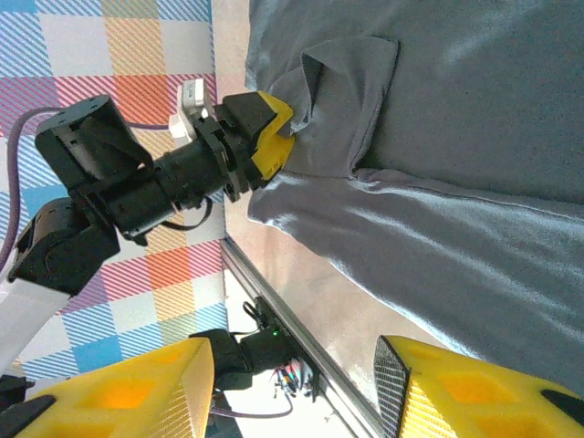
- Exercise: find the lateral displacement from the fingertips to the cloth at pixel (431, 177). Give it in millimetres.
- right: 101 millimeters
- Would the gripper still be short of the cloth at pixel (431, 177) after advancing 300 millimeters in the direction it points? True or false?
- false
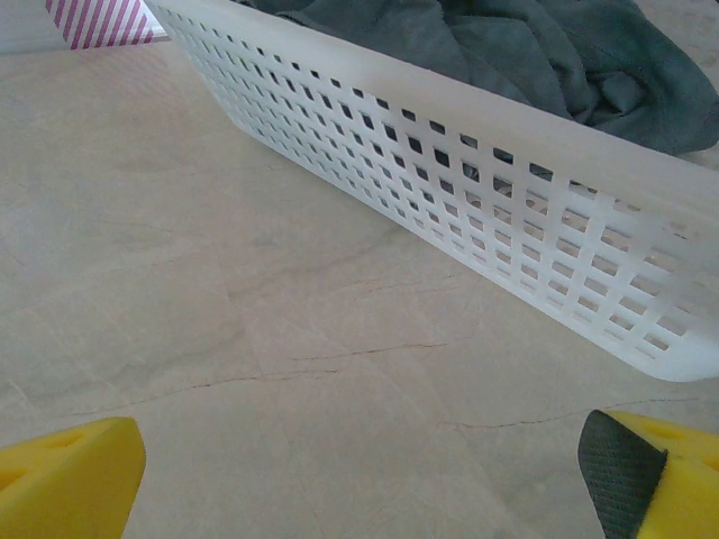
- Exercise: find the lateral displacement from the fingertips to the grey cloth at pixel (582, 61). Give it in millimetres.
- right: 122 millimeters
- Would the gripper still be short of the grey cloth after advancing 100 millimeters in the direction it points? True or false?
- true
